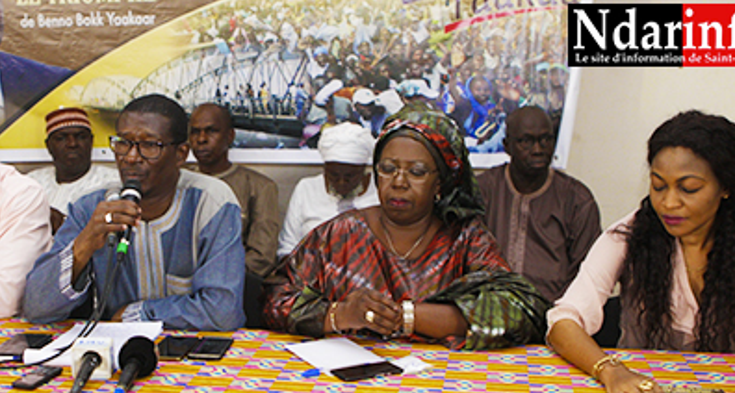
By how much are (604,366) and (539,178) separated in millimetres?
2388

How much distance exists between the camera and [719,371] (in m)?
2.15

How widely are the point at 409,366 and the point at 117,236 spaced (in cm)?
93

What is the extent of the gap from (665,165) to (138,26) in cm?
322

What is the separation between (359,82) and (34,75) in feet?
6.45

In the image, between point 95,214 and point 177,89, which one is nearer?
point 95,214

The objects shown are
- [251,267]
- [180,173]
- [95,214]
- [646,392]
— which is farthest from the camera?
[251,267]

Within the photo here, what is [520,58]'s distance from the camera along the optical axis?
4438 millimetres

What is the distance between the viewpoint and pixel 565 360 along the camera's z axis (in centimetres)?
221

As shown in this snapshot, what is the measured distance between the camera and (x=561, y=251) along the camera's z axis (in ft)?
13.8

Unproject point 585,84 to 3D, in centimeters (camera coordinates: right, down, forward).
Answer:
(125, -65, 480)

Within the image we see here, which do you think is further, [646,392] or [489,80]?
[489,80]

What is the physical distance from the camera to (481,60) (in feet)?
14.6

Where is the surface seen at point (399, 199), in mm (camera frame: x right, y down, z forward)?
(96, 9, 2478)

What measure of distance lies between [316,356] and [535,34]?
2.85 metres

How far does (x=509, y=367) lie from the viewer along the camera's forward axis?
84.2 inches

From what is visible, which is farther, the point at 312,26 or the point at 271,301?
the point at 312,26

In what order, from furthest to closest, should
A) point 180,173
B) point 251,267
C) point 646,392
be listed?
1. point 251,267
2. point 180,173
3. point 646,392

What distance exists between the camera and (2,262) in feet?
8.24

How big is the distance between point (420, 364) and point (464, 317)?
29 centimetres

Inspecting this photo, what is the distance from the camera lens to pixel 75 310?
249 cm

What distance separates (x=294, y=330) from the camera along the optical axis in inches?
93.3

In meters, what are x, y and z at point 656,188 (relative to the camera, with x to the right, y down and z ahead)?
(0.83, -0.02, 2.43)
